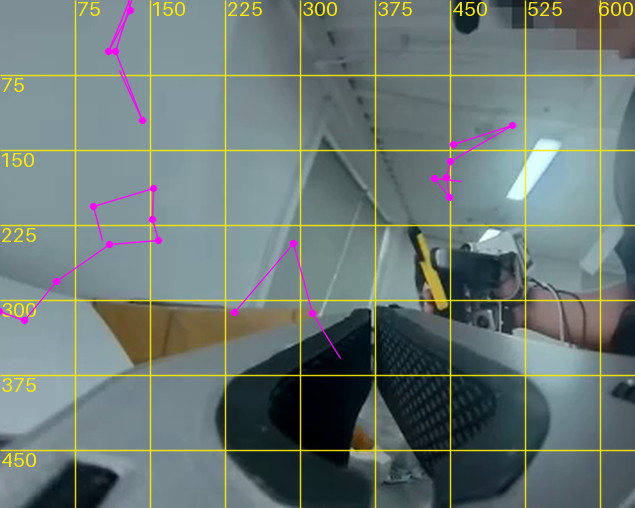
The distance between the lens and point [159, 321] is 116.0 cm.
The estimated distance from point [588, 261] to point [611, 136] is 344.1 cm.
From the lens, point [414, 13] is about 105.8 cm away.
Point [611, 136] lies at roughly 120.2 cm from the camera.
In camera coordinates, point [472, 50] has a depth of 114.7 cm.
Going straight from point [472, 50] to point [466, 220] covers 308.2 cm.
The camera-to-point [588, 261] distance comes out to 340.9 cm.
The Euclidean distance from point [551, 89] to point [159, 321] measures 259.5 cm.
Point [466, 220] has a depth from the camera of 379.5 cm.
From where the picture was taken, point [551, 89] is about 112.9 cm away.
